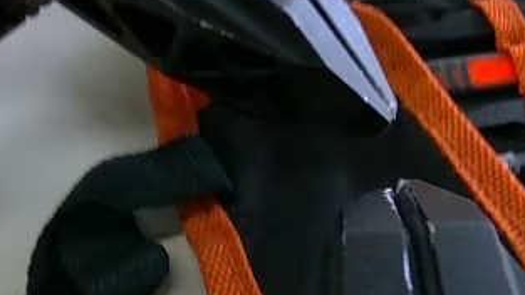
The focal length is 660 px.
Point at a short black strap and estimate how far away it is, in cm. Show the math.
Location: (96, 269)
Opposite edges: (68, 197), (169, 270)
Apparent size = √((169 − 68)² + (270 − 197)²) = 125 px
Real size ≈ 2.6 cm
Distance = focal length × real size ÷ apparent size = 660 × 2.6 ÷ 125 = 13.7 cm
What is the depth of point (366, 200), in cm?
9.0
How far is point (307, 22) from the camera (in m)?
0.12
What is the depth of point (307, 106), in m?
0.13
